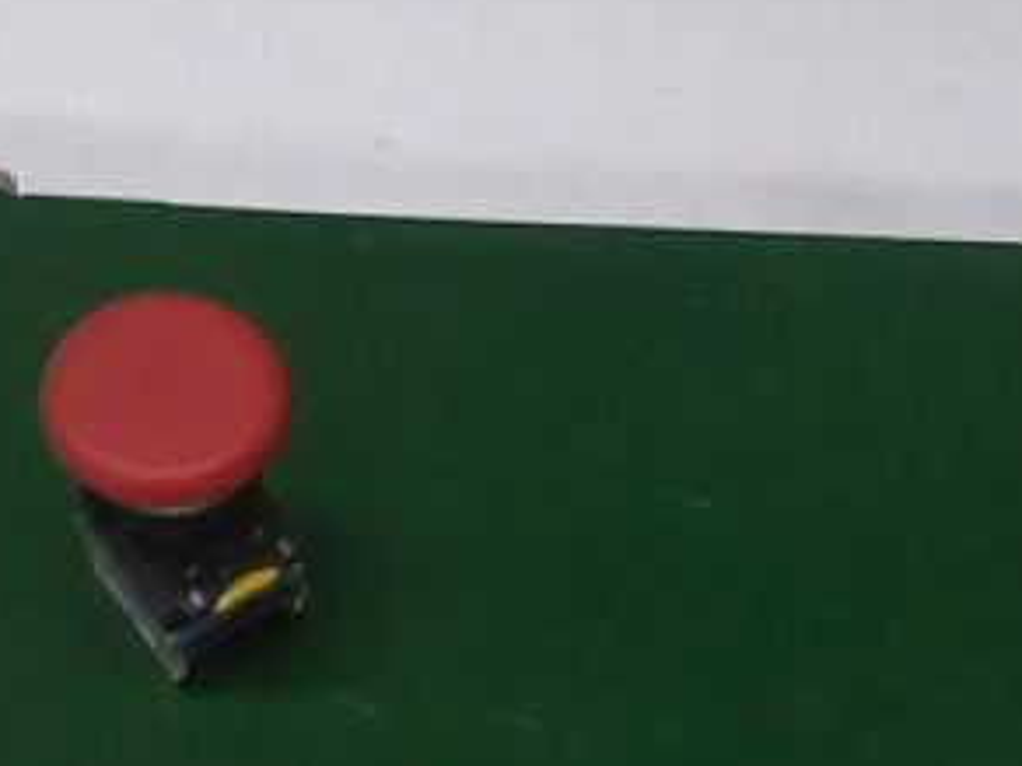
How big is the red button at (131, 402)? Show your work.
True size ≈ 3.8 cm
Edge pixels: (43, 402), (288, 402)
Size in the image = 288 − 43 = 245 px
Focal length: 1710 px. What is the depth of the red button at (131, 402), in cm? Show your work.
Depth = focal length × true size / size in the image = 1710 × 3.8 / 245 = 26.5 cm
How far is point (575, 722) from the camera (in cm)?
32.7
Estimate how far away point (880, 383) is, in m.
0.366
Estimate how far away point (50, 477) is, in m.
0.338
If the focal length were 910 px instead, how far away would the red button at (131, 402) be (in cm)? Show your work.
Depth = focal length × true size / size in the image = 910 × 3.8 / 245 = 14.1 cm
